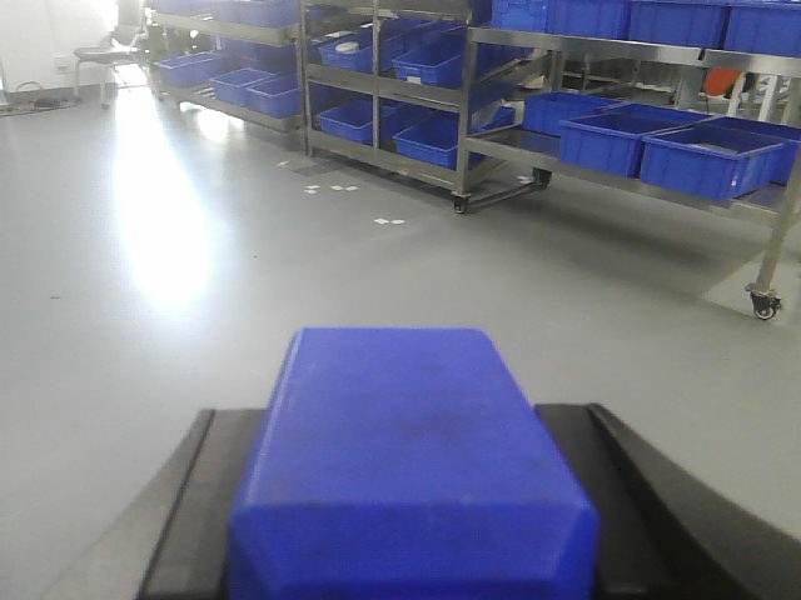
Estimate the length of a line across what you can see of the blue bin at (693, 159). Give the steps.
Physical span ≈ 44.9 cm
Opposite edges: (644, 152), (773, 172)
Apparent span = sqrt((773 - 644)^2 + (172 - 152)^2) = 131 px
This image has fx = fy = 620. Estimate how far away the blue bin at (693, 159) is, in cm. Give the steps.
Distance from the camera = focal length * physical span / apparent span = 620 * 44.9 / 131 = 212.5 cm
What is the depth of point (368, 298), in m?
2.221
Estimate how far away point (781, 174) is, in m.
2.219
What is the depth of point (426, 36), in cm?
342.8
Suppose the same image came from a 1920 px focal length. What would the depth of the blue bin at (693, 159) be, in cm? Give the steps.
Distance from the camera = focal length * physical span / apparent span = 1920 * 44.9 / 131 = 658.1 cm
